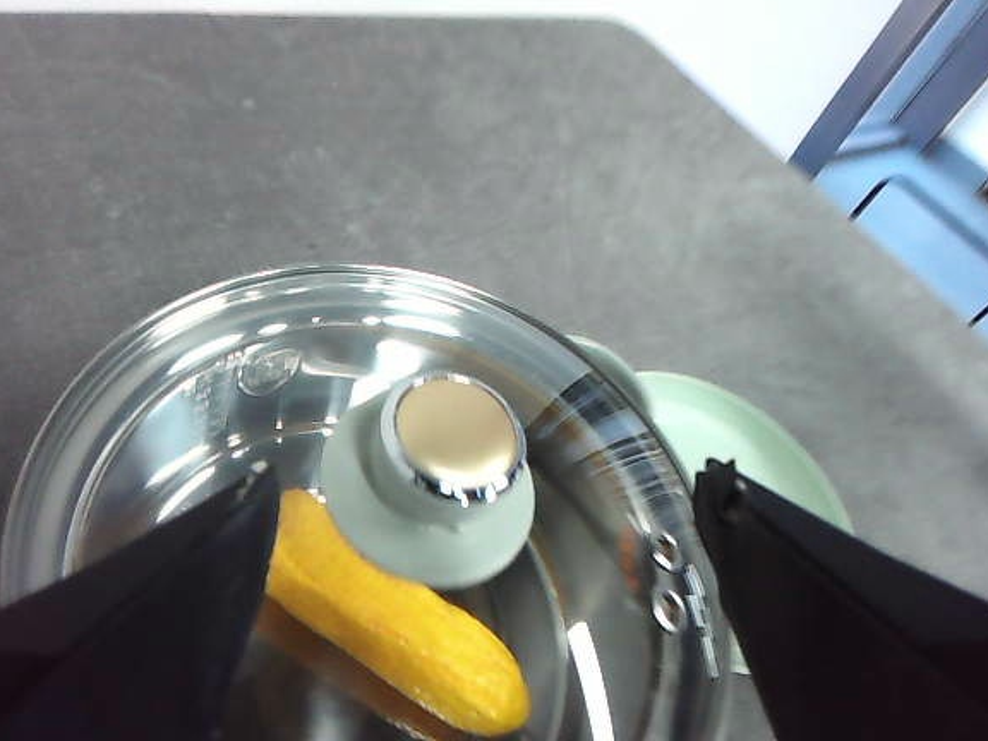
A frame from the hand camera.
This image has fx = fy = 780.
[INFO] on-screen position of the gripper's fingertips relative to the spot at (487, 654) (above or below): above
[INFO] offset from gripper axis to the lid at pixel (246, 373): 10.4 cm left, then 6.2 cm down
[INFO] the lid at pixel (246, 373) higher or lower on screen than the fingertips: higher
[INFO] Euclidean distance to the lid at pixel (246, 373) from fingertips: 22.5 cm
